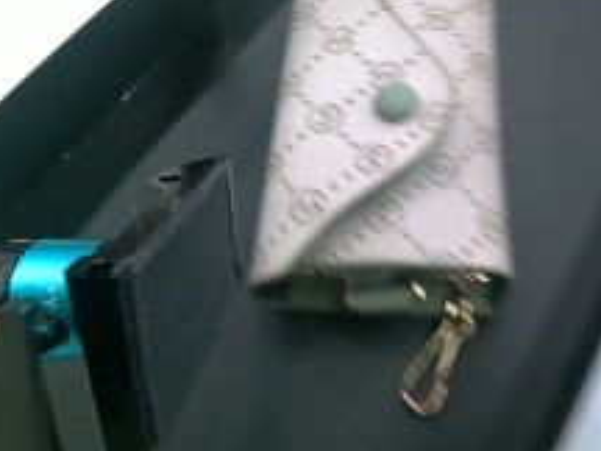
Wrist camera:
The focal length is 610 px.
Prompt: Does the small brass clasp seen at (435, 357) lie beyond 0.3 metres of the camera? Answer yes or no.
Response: no

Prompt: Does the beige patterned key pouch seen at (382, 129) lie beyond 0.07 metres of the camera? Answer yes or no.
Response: yes

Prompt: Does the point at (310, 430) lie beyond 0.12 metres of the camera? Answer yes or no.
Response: yes

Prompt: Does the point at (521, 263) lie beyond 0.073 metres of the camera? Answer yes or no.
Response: yes

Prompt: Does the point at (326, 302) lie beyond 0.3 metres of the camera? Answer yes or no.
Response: no

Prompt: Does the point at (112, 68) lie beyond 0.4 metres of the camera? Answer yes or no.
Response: no

